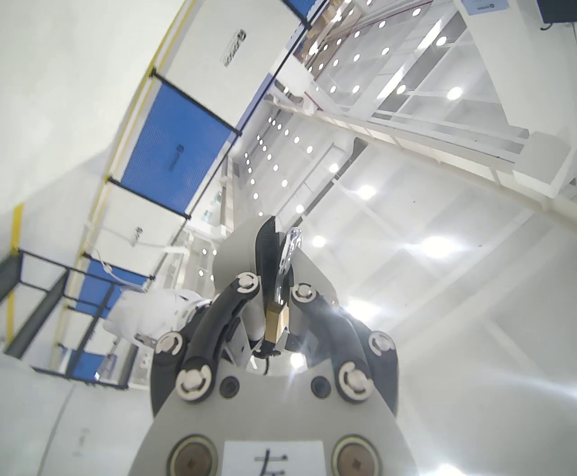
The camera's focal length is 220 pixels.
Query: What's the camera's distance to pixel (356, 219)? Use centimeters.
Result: approximately 825 centimeters
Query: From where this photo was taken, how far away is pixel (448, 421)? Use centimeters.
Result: approximately 413 centimeters
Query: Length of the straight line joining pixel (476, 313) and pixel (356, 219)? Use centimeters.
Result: approximately 472 centimeters
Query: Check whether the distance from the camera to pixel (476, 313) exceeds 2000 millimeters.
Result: yes
